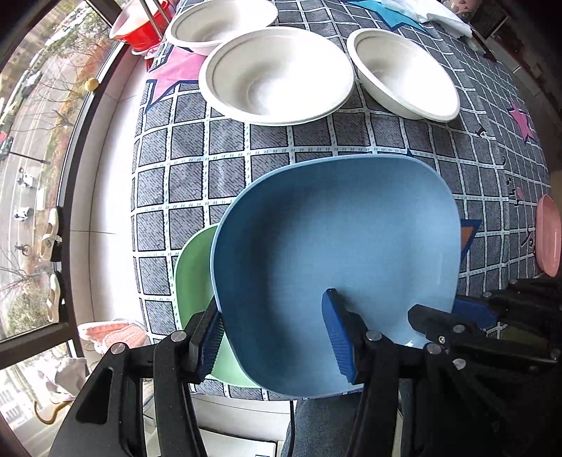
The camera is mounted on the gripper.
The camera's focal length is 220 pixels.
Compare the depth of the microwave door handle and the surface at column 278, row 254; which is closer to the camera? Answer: not in the image
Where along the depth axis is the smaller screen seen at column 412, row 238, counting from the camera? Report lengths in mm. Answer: no smaller screen visible
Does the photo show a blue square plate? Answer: yep
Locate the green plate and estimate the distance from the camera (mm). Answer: column 193, row 281, 177 mm
